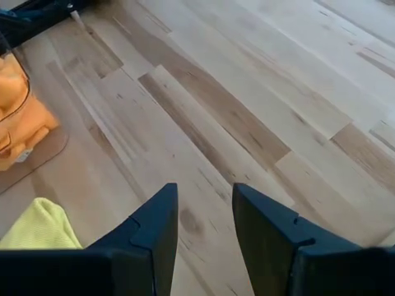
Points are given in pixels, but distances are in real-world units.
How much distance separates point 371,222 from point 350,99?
0.16 m

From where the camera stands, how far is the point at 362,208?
30.2cm

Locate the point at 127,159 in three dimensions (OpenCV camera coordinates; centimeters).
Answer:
(-9.3, 1.5, 35.1)

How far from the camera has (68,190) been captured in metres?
0.34

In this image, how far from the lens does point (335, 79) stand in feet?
1.24

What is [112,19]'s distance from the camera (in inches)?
18.76

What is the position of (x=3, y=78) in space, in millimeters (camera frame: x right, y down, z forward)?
(-225, -80, 293)

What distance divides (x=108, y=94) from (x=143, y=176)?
15.0cm

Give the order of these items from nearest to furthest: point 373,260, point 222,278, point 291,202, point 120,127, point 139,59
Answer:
1. point 373,260
2. point 222,278
3. point 291,202
4. point 120,127
5. point 139,59

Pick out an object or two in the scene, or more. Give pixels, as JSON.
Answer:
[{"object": "clear basket", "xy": [15, 123]}]

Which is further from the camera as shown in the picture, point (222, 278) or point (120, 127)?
point (120, 127)

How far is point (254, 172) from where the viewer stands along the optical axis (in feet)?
1.08

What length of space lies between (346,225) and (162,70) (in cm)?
31.8

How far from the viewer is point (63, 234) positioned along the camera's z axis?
291 mm

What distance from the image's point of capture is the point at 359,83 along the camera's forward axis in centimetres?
37.2

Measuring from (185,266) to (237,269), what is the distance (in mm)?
56

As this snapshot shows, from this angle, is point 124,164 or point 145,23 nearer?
point 124,164

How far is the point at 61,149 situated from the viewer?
1.199 feet
